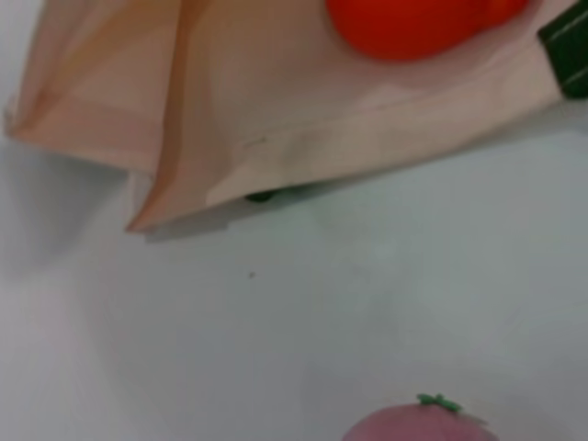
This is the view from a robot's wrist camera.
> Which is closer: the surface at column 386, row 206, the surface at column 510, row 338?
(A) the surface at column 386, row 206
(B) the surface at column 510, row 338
(B) the surface at column 510, row 338
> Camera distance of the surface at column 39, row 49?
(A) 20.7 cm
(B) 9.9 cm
(A) 20.7 cm
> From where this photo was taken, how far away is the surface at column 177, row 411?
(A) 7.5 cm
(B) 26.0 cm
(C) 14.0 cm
(B) 26.0 cm
